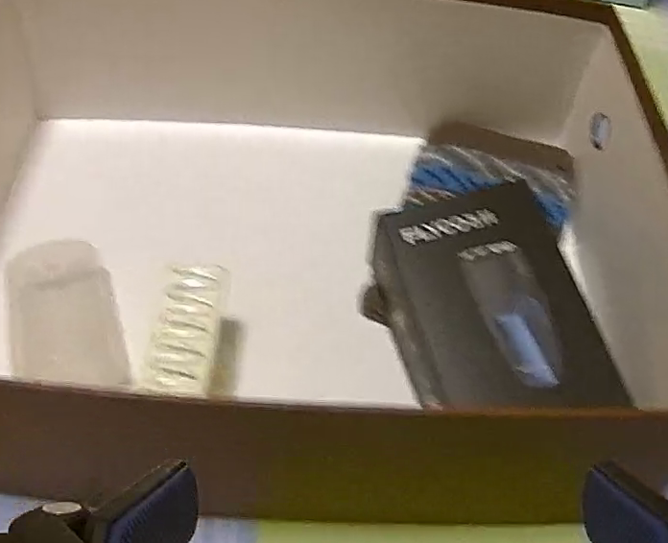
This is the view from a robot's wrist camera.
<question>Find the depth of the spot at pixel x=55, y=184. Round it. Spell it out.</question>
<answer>Forty centimetres.</answer>
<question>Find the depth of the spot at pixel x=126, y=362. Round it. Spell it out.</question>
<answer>Thirty-four centimetres.</answer>
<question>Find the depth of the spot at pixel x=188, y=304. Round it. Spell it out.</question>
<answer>Thirty-one centimetres.</answer>
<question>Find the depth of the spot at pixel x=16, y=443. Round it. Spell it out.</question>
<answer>Twenty-four centimetres.</answer>
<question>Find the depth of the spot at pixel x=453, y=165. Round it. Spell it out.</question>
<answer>Forty centimetres.</answer>
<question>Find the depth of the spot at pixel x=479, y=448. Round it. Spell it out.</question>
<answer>Twenty-three centimetres.</answer>
